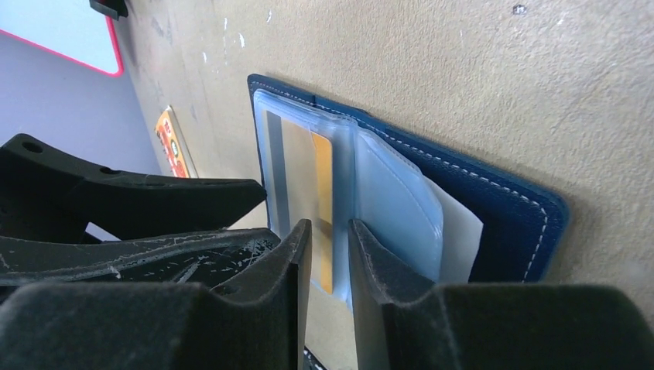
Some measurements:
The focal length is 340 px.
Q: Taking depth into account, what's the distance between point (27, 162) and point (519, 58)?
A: 7.8 in
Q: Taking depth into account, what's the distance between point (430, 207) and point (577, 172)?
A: 1.6 in
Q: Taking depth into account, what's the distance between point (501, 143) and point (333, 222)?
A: 3.1 in
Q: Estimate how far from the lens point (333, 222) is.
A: 5.8 in
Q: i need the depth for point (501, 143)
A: 3.4 in
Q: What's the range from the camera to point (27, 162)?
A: 6.0 in
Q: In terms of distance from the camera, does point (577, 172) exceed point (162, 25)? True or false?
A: false
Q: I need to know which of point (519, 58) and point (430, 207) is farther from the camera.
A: point (430, 207)
